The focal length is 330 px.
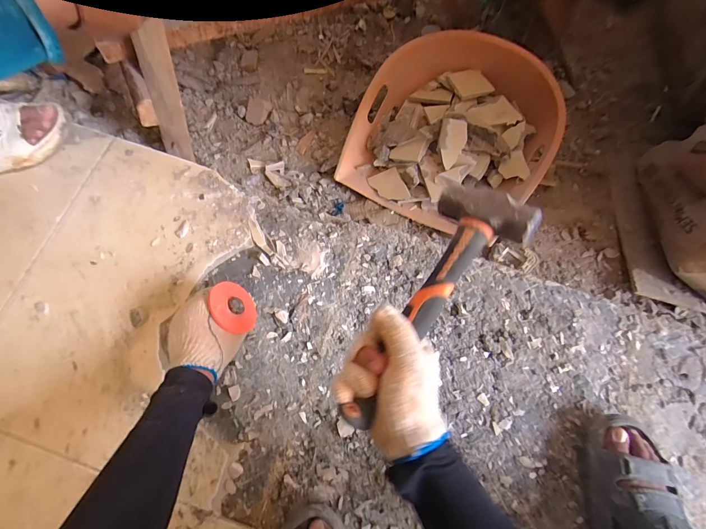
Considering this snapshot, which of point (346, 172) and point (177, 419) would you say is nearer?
point (177, 419)

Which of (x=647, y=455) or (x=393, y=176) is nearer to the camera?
(x=647, y=455)

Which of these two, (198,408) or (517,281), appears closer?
(198,408)

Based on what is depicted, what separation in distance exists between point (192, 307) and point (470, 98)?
2.287 ft

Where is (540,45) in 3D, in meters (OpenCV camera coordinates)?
(0.513, -0.599, 0.888)

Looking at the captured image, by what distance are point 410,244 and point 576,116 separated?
669 mm

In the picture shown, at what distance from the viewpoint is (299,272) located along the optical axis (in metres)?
0.57

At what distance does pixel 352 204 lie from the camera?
28.50 inches

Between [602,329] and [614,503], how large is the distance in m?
0.26

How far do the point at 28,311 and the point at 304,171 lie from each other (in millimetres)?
562

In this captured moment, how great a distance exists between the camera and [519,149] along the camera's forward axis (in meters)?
0.68

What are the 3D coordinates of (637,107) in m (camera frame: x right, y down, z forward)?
(0.710, -0.392, 0.811)

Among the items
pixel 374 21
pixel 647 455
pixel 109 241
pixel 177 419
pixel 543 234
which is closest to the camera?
pixel 177 419

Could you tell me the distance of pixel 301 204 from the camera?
2.337 ft

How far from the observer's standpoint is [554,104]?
0.67 meters

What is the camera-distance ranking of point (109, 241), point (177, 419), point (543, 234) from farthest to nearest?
point (543, 234) > point (109, 241) > point (177, 419)

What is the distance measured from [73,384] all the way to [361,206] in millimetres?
590

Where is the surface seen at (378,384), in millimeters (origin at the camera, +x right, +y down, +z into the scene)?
(24, 112, 304)

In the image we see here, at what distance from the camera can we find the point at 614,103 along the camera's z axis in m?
0.83

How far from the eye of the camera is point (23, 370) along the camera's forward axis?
1.674 feet

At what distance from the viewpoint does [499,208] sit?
0.34m

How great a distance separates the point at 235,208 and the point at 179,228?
0.10 meters

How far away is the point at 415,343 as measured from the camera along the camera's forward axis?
30.4cm
